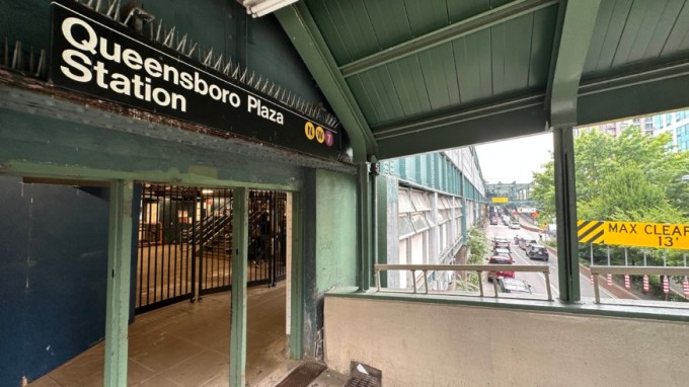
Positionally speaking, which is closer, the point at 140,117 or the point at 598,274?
the point at 140,117

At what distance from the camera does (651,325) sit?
2.24m

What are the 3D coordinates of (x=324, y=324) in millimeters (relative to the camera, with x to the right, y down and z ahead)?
(-270, 1792, 3508)

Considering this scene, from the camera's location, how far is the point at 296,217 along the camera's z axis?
11.7ft

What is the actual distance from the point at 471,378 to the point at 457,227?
1819 centimetres

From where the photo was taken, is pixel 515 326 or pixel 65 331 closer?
pixel 515 326

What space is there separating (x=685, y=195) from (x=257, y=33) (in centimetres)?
761

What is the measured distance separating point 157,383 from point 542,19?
552 centimetres

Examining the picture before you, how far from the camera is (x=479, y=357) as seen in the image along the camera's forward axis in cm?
269

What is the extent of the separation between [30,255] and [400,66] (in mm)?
4858

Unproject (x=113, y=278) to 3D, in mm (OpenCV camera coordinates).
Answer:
(-1726, 633, 1923)

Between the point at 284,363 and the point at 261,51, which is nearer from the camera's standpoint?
the point at 261,51

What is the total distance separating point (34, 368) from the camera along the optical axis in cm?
301

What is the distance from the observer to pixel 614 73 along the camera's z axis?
2523 millimetres

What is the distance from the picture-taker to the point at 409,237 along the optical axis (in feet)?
26.1

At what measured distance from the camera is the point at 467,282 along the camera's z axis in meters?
10.8

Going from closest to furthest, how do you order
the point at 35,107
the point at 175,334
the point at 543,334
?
the point at 35,107 → the point at 543,334 → the point at 175,334

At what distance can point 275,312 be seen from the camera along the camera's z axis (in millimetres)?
5234

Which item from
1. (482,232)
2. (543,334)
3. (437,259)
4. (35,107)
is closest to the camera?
(35,107)

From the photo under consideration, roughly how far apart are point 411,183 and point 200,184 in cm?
603

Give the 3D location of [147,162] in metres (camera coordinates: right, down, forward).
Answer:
(-1.54, -0.24, 2.01)

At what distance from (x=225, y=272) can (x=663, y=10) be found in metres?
9.05

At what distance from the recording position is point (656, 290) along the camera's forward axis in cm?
379
